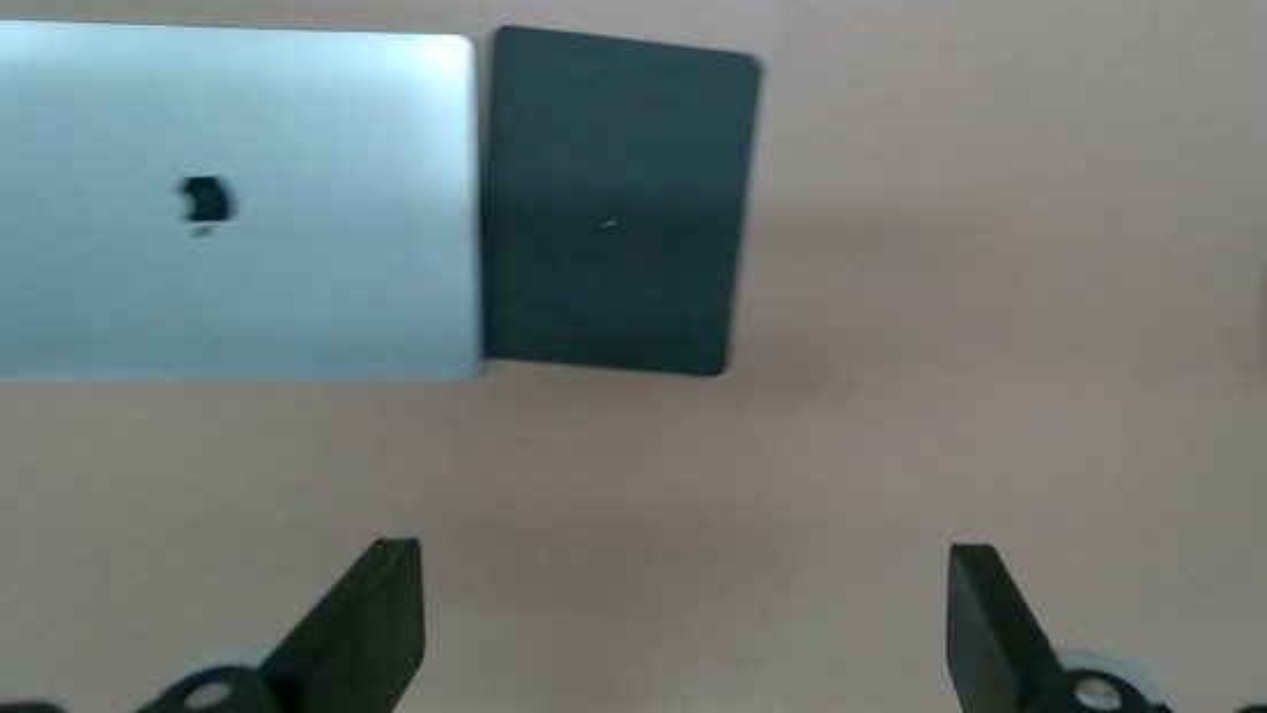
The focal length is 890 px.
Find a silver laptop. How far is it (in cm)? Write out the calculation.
Position in the image: (237, 203)
Opposite edges: (240, 375), (242, 30)
Size in pixels = √((242 − 240)² + (375 − 30)²) = 345 px
Physical size ≈ 20.9 cm
Distance from the camera = focal length × physical size / size in pixels = 890 × 20.9 / 345 = 53.9 cm
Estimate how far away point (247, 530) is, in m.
0.57
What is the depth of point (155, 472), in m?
0.56
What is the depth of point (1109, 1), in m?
0.55
